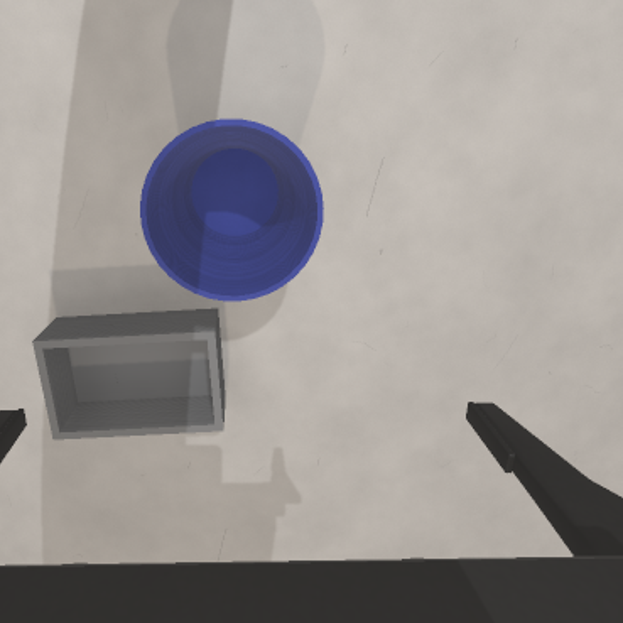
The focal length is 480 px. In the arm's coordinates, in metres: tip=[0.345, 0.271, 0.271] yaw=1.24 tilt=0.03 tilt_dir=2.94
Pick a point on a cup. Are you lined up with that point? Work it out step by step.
Cup: pixel (232, 210)
Where the gripper would land: (244, 217)
Error right in the image: about -0.008 m
Error up in the image: about 0.005 m
Image right, in the arm's axes = (cos(yaw), sin(yaw)) = (cos(1.24), sin(1.24)) = (0.325, 0.946)
Image up, in the arm's axes = (-sin(yaw), cos(yaw)) = (-0.946, 0.325)
Move = error right * image right + error up * image up = -0.008 * (0.325, 0.946) + 0.005 * (-0.946, 0.325) = (-0.007, -0.006) m
New position = tip + move = (0.345, 0.271) + (-0.007, -0.006) = (0.338, 0.265) m
Distance to move = sqrt((-0.007)^2 + (-0.006)^2) = 0.009 m
Lined up (within 0.02 m)? 0.009 < 0.02, so yes
